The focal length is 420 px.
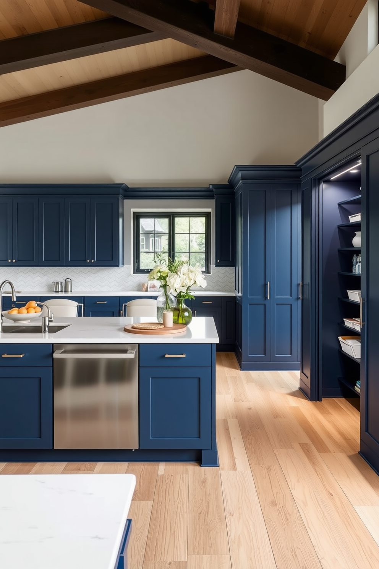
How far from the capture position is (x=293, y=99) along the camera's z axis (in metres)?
6.50

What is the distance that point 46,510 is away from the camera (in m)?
0.83

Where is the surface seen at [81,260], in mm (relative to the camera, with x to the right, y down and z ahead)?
(-1637, -367, 6293)

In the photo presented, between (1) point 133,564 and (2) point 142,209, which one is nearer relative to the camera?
(1) point 133,564

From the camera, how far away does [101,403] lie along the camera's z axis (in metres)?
2.79

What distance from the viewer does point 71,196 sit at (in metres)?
6.24

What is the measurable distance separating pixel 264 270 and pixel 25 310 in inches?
122

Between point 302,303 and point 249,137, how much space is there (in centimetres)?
325

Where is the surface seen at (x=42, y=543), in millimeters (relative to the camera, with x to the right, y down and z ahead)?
(-255, 449, 722)

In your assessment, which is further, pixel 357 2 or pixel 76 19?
pixel 76 19

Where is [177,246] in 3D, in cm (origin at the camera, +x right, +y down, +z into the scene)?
(-20, -62, 681)

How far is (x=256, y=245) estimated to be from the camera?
534cm

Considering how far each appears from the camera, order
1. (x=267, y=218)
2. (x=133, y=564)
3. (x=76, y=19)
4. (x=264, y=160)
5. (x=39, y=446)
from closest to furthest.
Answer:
1. (x=133, y=564)
2. (x=39, y=446)
3. (x=76, y=19)
4. (x=267, y=218)
5. (x=264, y=160)

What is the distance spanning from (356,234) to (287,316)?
1614 mm

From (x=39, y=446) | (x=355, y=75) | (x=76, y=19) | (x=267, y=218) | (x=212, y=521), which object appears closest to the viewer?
(x=212, y=521)

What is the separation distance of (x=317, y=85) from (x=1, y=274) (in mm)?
5364

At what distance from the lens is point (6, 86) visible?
5.44 metres

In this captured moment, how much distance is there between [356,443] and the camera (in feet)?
10.5

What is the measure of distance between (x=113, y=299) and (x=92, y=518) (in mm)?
5367

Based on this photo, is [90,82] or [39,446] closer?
[39,446]

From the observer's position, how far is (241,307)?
549 centimetres

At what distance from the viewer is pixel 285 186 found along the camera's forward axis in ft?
17.4

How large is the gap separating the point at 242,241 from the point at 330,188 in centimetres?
145
